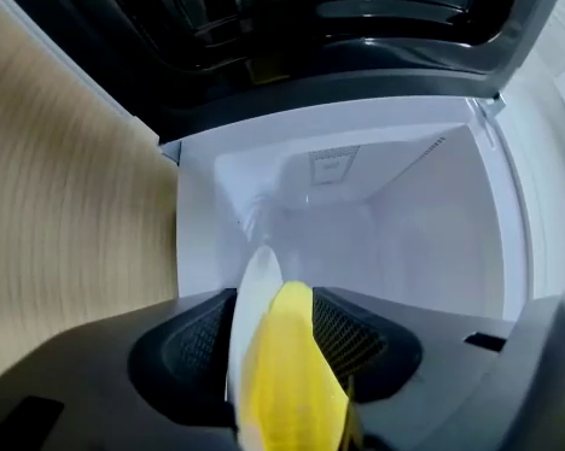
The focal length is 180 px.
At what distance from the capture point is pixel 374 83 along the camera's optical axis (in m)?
0.07

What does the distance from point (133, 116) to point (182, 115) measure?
0.103 feet

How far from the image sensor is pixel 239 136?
0.10 m

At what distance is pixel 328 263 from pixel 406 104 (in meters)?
0.28

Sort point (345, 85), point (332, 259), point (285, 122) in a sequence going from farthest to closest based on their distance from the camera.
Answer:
point (332, 259), point (285, 122), point (345, 85)

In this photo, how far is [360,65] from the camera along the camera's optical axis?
60 mm

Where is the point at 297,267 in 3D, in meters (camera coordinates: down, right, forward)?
(0.074, 0.027, 0.324)

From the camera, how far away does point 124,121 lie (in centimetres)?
7.1

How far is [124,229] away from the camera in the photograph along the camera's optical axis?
7.9 centimetres

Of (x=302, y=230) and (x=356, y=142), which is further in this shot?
(x=302, y=230)

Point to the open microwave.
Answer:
(394, 217)

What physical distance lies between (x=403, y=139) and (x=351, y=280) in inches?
10.57

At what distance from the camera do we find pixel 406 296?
243mm

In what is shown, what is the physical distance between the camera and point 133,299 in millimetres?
81

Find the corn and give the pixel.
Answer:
(303, 399)

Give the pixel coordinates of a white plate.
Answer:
(251, 315)

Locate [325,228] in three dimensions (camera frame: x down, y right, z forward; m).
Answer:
(0.006, 0.078, 0.328)

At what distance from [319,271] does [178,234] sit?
265 mm

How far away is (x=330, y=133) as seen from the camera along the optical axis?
0.10m

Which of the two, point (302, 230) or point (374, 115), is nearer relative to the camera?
point (374, 115)
